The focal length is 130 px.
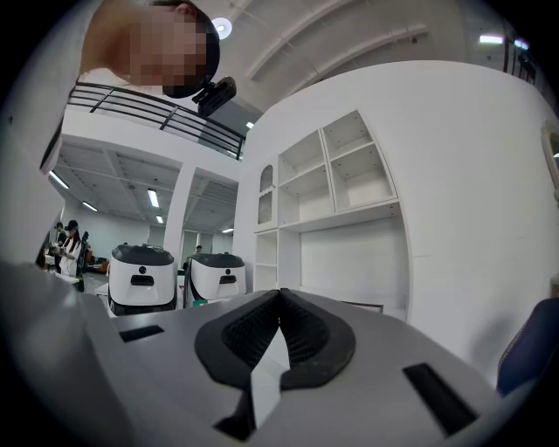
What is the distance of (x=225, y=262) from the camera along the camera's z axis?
113.4 cm

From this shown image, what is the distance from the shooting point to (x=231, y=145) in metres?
2.401

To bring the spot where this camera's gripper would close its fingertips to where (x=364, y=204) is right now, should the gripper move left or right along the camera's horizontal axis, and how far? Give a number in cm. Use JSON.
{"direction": "right", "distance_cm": 36.5}

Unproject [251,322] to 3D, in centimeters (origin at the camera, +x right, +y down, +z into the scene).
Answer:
(-1.7, 5.7, 6.5)

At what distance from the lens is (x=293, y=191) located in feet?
3.340

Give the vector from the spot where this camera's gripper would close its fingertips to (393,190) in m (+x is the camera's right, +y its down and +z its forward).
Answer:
(0.457, -0.190, 0.319)

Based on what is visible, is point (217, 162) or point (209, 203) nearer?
point (217, 162)

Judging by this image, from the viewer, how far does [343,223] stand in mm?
731

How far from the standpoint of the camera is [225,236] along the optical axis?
6996mm

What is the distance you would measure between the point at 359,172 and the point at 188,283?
1672 millimetres

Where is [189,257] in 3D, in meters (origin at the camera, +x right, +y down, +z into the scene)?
(-0.943, 0.341, 1.179)

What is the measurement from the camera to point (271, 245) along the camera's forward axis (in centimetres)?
113.8

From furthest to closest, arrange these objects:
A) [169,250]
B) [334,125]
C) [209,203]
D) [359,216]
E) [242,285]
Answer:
1. [209,203]
2. [169,250]
3. [242,285]
4. [334,125]
5. [359,216]

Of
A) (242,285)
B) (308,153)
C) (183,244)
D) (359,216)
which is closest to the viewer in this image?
(359,216)

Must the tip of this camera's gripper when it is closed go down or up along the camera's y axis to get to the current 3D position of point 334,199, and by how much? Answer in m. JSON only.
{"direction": "up", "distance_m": 0.178}

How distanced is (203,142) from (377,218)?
2916 mm

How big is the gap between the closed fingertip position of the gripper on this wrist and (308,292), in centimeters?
91.1

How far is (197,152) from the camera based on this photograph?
173.2 cm

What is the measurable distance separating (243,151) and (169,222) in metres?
1.856

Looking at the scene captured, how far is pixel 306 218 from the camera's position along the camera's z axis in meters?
1.019

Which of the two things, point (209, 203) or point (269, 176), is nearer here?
point (269, 176)

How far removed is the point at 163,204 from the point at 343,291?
4.938m

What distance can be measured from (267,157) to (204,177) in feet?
4.155

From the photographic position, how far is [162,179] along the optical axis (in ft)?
7.222

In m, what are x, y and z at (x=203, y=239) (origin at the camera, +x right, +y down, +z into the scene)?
(-4.032, 0.770, 6.256)

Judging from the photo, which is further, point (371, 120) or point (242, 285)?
point (242, 285)

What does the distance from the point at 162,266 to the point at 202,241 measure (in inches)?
250.21
